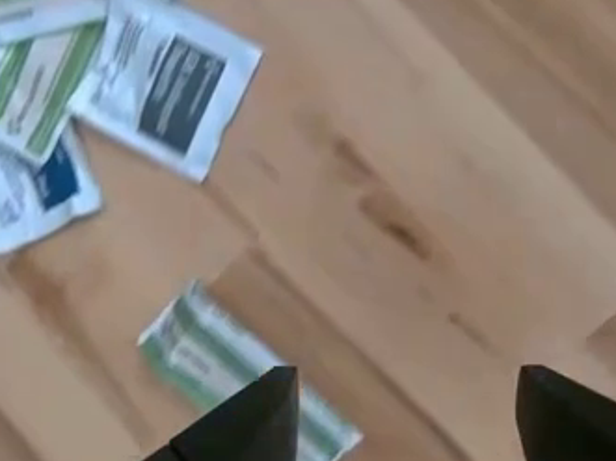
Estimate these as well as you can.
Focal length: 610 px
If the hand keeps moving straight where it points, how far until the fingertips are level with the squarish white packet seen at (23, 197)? 0.129 meters
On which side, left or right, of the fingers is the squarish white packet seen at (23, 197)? left
